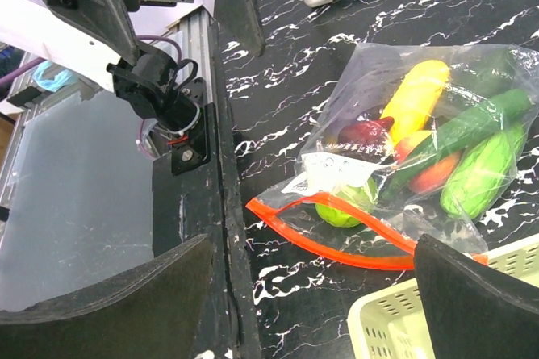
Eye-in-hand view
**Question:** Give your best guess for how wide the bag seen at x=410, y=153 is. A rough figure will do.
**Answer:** 21 centimetres.

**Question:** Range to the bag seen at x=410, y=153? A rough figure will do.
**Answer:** 33 centimetres.

